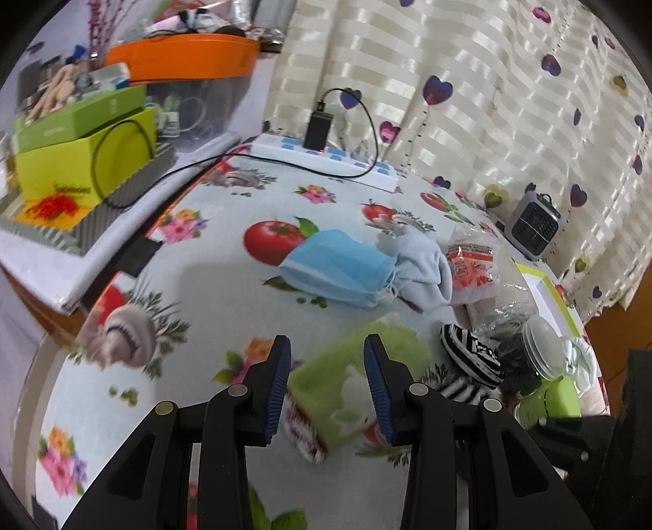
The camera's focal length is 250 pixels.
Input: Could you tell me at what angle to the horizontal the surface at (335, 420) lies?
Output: Approximately 17 deg.
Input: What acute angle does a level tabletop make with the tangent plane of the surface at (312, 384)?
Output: Approximately 6 deg.
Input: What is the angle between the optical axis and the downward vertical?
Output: Approximately 48 deg.
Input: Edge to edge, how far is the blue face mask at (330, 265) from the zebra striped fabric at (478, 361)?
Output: Approximately 5.3 cm.
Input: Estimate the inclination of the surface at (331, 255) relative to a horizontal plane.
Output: Approximately 25 deg.
